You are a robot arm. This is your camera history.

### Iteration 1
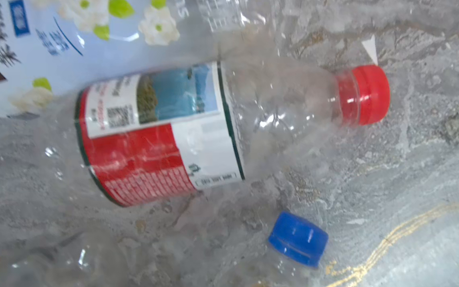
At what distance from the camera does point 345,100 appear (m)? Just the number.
0.140
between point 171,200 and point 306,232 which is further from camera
point 171,200
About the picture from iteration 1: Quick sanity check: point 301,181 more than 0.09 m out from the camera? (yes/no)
yes
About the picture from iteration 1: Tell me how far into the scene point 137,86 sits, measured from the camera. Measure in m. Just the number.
0.137

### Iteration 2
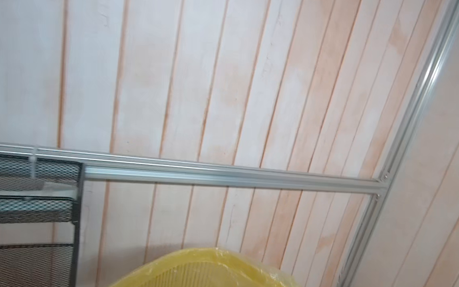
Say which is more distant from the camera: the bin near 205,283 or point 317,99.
point 317,99
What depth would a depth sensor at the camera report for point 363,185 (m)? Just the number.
0.702
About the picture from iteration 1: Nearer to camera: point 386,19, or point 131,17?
point 131,17
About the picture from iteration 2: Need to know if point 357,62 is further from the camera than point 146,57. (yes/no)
yes
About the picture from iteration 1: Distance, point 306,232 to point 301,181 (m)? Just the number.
0.050
